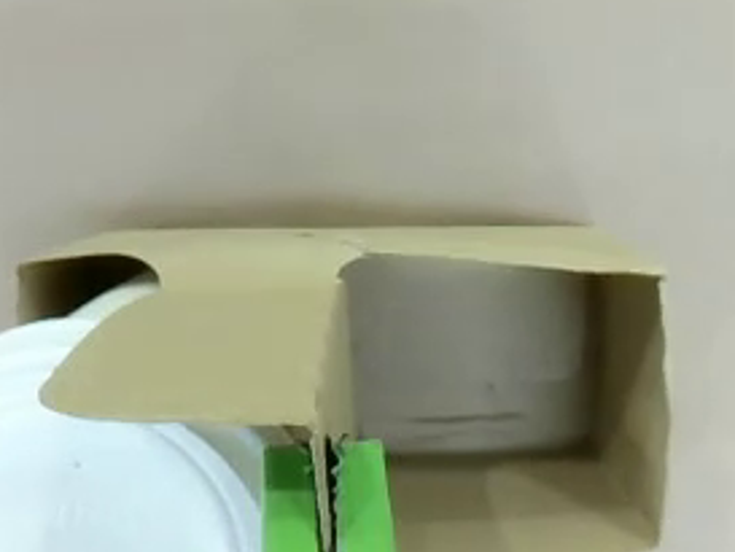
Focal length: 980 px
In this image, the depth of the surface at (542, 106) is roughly 13 in.
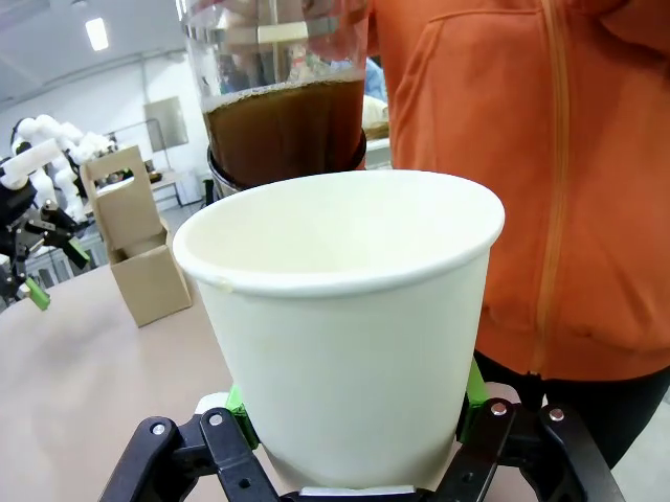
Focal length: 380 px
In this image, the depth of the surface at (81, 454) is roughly 10 in.
